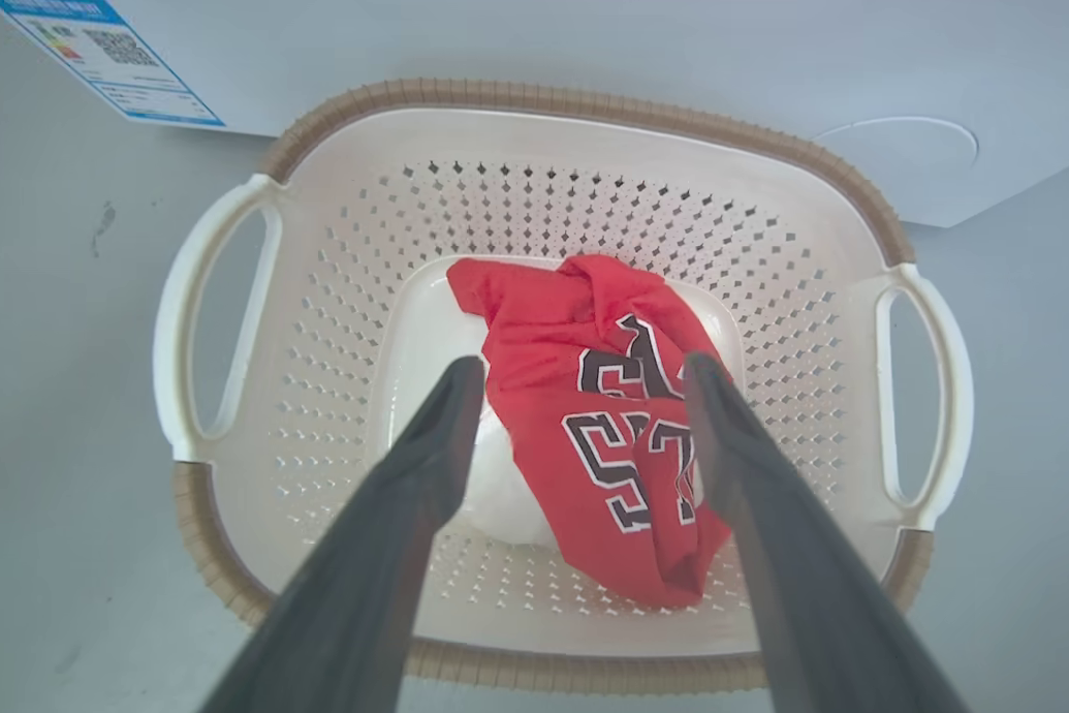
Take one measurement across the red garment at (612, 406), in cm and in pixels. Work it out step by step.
Actual size ≈ 21.5 cm
Endpoints: (565, 263), (677, 604)
Apparent size = sqrt((677 - 565)^2 + (604 - 263)^2) = 359 px
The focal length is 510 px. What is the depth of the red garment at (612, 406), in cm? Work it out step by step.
Depth = focal length * actual size / apparent size = 510 * 21.5 / 359 = 30.5 cm
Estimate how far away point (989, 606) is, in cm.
35.2
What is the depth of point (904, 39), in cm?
21.6
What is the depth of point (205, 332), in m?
0.336
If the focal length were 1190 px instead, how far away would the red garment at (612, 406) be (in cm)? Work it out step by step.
Depth = focal length * actual size / apparent size = 1190 * 21.5 / 359 = 71.3 cm
